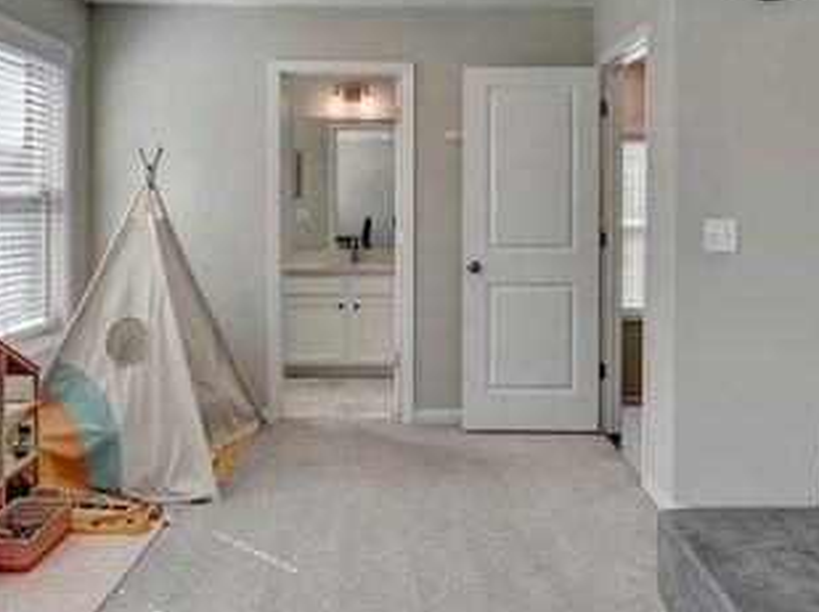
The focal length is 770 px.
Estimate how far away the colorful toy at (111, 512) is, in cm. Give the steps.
Edge pixels: (70, 514), (163, 515)
Real size ≈ 37.7 cm
Size in the image = √((163 - 70)² + (515 - 514)²) = 93 px
Depth = focal length · real size / size in the image = 770 · 37.7 / 93 = 312.1 cm
